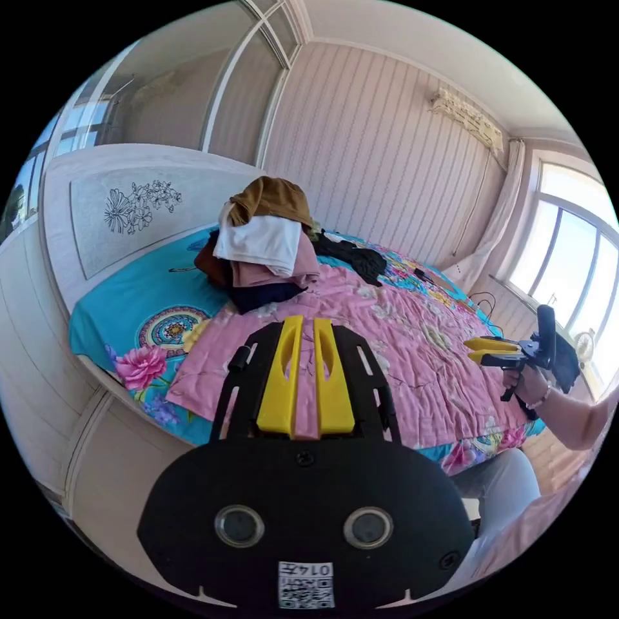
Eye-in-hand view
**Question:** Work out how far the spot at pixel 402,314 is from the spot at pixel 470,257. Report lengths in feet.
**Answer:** 6 ft

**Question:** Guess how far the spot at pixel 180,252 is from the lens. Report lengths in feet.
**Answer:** 2 ft

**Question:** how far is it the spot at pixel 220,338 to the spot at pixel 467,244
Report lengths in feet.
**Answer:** 9 ft

